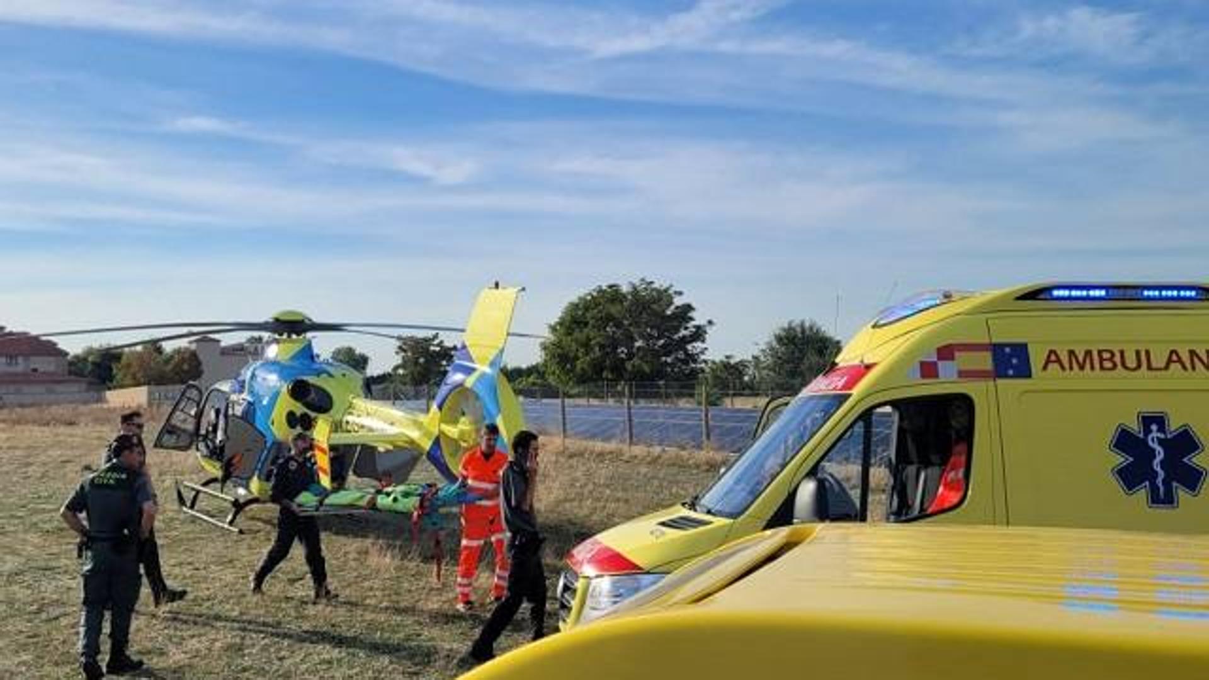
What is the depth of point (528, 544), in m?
9.234
